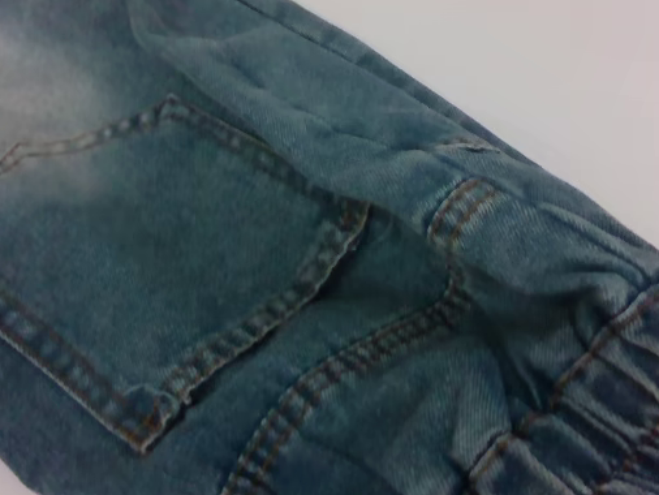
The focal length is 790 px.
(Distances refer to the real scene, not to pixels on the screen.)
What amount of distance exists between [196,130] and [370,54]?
0.254ft

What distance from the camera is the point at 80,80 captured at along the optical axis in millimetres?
336

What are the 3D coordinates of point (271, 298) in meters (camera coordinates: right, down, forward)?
(-0.020, 0.017, 0.266)

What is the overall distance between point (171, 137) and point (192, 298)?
0.075 meters

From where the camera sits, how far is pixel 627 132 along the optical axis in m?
0.295

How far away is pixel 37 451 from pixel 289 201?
0.387ft

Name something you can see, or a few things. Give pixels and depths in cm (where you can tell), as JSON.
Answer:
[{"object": "pocket", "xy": [150, 276], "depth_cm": 27.6}, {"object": "elastic band", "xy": [607, 459]}]

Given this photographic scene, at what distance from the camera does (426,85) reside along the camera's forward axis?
1.054ft

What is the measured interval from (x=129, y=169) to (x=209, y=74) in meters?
0.050

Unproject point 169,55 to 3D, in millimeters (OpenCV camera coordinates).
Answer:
(-65, -78, 326)

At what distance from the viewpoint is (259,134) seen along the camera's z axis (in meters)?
0.298

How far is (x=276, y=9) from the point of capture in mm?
341

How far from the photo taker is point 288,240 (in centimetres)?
27.7

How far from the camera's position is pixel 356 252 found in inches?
10.65

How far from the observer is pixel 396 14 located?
34.4cm
